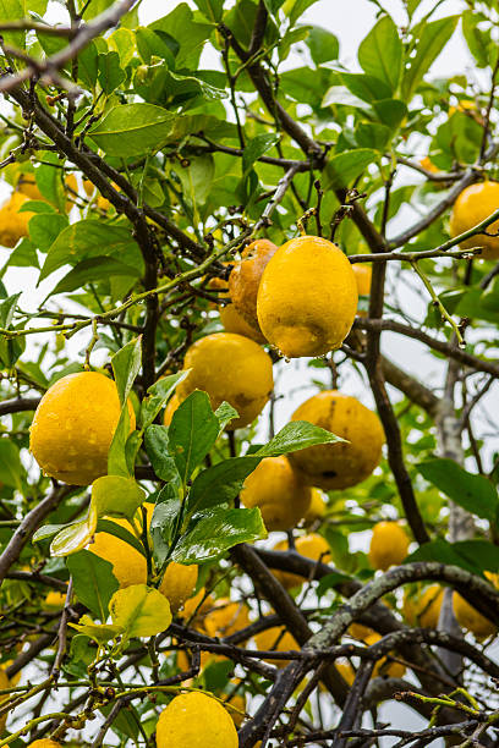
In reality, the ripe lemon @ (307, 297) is 6.8 cm wide.
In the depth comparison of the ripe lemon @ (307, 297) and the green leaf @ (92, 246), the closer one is the ripe lemon.
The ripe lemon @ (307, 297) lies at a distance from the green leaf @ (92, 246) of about 27.3 cm.
